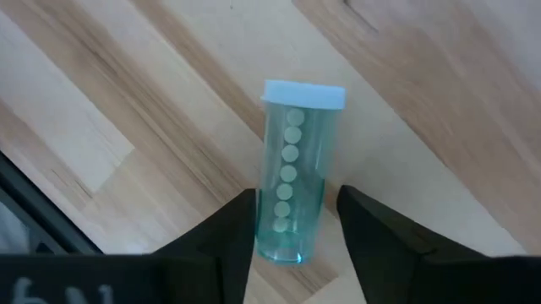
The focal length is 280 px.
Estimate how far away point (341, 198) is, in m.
0.10
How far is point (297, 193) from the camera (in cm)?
10.5
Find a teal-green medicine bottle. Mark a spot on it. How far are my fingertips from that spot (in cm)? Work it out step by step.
Where the fingertips would meet: at (300, 200), depth ≈ 10.9 cm
Teal-green medicine bottle: at (303, 105), depth ≈ 9.8 cm
Ahead = object depth - fingertip depth = 9.8 - 10.9 = -1.1 cm
Right of the fingertips ≈ 0.0 cm
Down from the fingertips ≈ -3.6 cm
Straight-line distance = sqrt(ahead^2 + right^2 + down^2) = sqrt((-1.1)^2 + 0.0^2 + (-3.6)^2) = 3.8 cm
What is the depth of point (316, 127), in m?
0.10
